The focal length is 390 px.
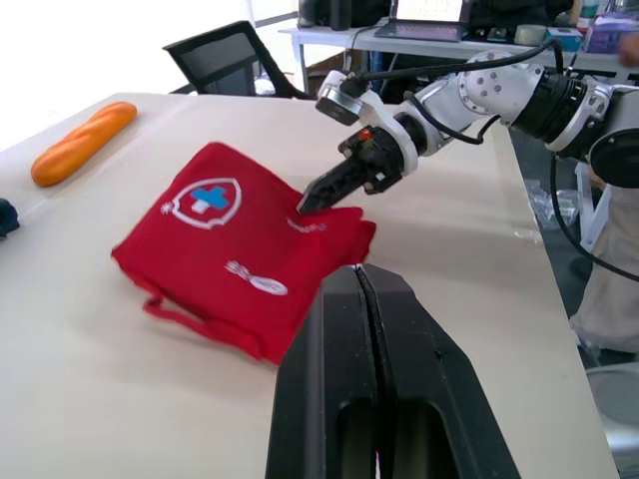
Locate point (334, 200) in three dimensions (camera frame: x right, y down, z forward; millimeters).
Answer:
(13, -37, 369)

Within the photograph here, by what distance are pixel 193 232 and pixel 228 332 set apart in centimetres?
9.1

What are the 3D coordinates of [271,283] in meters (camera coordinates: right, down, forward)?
(-0.040, 0.035, 0.315)

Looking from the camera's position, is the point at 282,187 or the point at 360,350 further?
the point at 282,187

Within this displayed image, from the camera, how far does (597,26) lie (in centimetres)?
107.5

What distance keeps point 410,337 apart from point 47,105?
1.032 metres

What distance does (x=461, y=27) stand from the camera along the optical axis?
1.369 metres

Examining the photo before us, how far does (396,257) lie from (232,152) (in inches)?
7.41

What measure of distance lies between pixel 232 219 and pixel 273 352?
0.398ft

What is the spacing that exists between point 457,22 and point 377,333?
1622 mm

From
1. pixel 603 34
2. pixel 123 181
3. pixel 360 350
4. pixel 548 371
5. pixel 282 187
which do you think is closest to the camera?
pixel 360 350

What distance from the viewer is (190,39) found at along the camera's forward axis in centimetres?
106.2

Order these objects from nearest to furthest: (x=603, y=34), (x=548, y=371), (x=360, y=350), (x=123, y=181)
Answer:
(x=360, y=350) < (x=548, y=371) < (x=123, y=181) < (x=603, y=34)

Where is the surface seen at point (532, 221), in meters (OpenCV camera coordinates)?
(0.224, -0.020, 0.413)

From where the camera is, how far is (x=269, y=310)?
0.298 metres

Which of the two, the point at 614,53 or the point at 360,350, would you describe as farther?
the point at 614,53

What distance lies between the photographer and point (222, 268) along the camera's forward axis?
0.312m

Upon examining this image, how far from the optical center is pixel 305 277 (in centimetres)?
32.4

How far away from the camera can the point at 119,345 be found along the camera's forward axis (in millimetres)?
299

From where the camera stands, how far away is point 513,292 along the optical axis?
338 mm

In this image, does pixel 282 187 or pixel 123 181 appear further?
pixel 123 181

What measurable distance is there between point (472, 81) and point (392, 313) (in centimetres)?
32.4

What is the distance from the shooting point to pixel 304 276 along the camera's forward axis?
0.325 m
